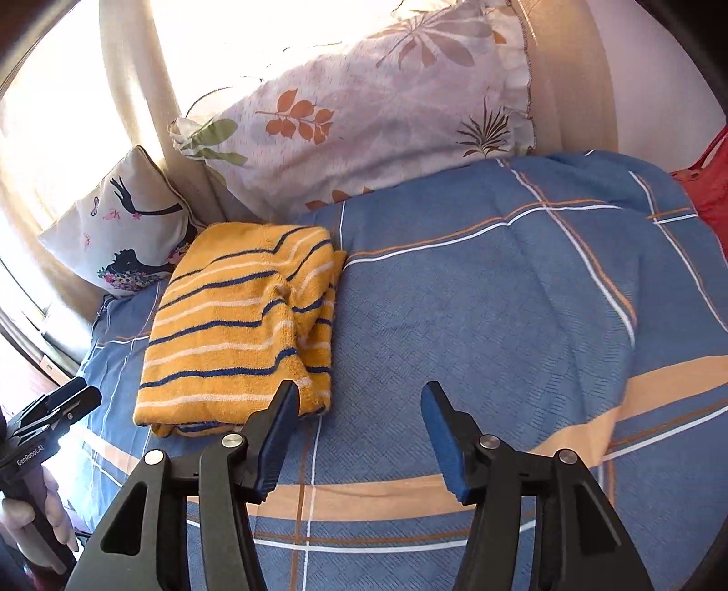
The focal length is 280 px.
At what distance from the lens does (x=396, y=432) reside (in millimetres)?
160

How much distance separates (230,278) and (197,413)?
0.119m

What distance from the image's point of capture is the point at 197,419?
169 mm

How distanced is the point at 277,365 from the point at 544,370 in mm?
172

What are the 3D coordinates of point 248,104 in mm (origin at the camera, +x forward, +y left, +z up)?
(247, 134, 249)

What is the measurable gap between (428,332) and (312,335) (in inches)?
3.33

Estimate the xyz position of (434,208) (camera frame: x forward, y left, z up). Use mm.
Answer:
(281, -81, 111)

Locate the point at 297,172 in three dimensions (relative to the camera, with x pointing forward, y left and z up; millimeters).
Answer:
(332, 82, 185)

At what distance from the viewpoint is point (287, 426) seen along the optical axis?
0.093 m

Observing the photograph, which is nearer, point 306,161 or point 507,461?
point 507,461

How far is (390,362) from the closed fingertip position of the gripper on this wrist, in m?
0.067

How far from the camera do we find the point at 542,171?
0.247 metres

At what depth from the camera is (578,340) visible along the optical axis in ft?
0.468

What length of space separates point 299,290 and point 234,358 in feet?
0.238

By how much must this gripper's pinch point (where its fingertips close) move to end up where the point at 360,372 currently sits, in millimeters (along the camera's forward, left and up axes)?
(67, 1, -7)

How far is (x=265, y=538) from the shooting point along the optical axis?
0.133 metres

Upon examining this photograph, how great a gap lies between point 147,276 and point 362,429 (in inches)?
19.75

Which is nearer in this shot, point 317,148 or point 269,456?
point 269,456

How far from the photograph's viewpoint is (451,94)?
238 mm

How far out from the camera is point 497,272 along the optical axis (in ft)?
0.661

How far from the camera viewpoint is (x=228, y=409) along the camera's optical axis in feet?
0.540

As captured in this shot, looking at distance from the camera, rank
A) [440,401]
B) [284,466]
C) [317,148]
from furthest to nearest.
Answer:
[317,148] → [284,466] → [440,401]

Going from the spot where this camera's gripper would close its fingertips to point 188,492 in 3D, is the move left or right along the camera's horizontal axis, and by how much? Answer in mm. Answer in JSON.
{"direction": "left", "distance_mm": 52}

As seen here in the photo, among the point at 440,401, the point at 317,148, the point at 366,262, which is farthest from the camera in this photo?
the point at 317,148

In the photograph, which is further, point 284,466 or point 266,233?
point 266,233

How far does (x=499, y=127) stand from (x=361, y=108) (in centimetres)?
19.0

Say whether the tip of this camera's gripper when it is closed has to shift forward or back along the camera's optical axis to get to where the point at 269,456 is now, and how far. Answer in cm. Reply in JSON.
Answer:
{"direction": "back", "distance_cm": 5.6}
